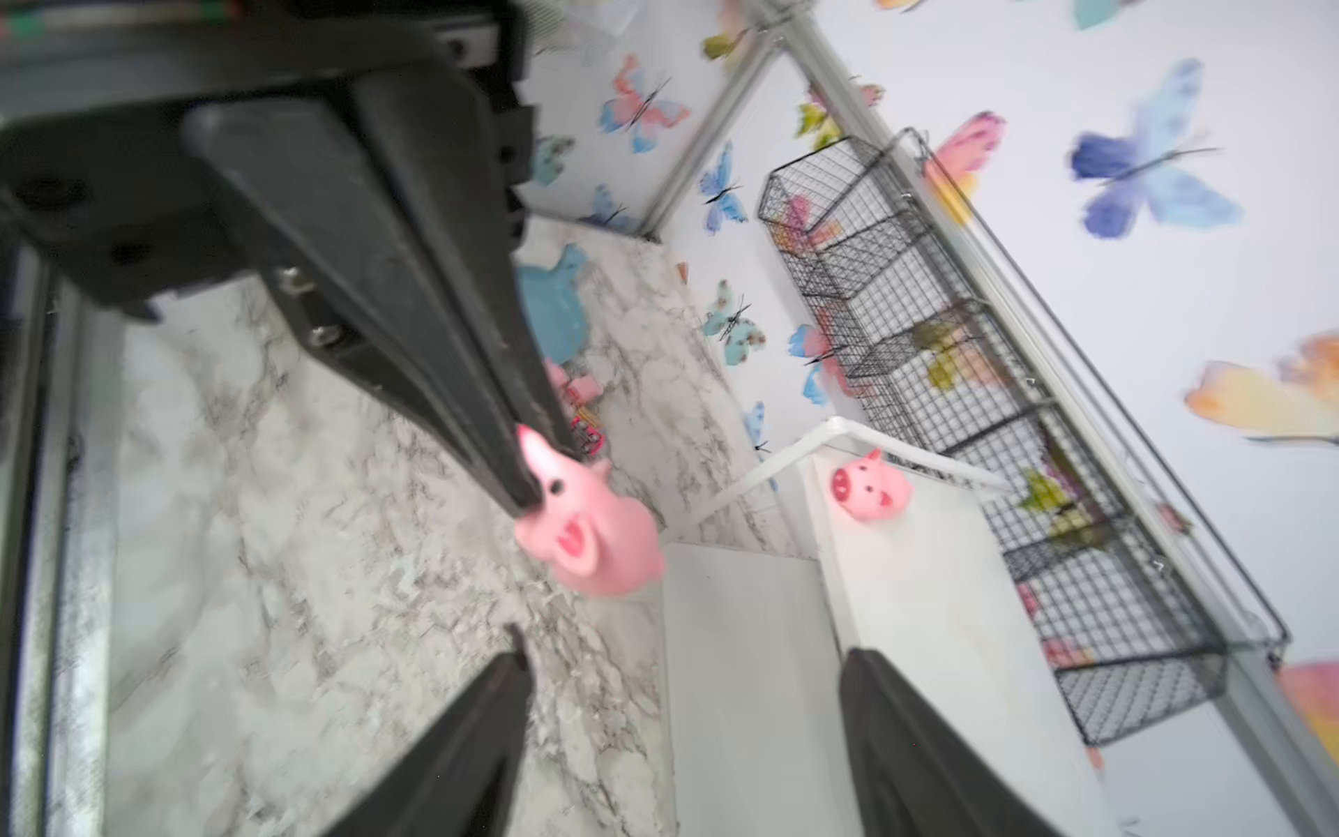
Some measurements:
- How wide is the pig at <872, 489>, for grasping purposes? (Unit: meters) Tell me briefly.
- Probably around 0.036m.
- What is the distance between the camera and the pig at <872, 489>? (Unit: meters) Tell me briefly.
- Close to 0.256m.
